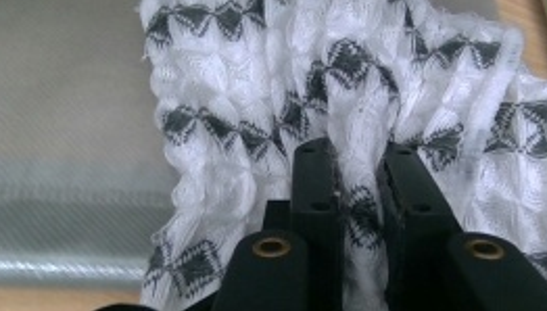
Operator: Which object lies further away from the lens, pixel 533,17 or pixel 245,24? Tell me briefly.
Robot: Pixel 533,17, by depth.
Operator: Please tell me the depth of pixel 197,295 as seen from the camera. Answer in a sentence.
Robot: Its depth is about 8.9 centimetres.
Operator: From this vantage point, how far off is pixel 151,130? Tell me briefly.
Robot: 13.3 centimetres.
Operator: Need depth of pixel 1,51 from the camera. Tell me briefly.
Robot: Roughly 14.2 centimetres.
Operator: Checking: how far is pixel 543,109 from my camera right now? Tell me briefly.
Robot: Estimated at 9.5 centimetres.
